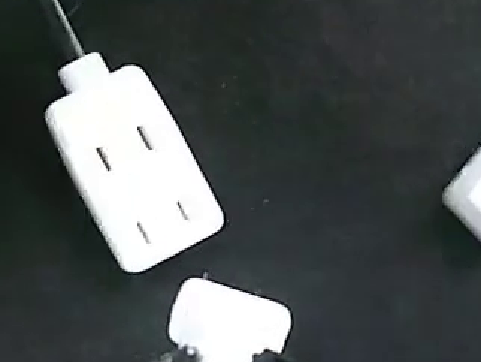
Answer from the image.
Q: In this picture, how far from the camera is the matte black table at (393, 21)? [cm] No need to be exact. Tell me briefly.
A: Approximately 20 centimeters.
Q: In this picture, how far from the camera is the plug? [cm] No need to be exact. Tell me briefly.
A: Approximately 14 centimeters.
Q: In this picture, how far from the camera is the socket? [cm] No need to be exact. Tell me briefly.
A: Approximately 17 centimeters.
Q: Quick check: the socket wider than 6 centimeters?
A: No
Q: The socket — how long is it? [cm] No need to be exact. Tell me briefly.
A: Around 5 centimeters long.
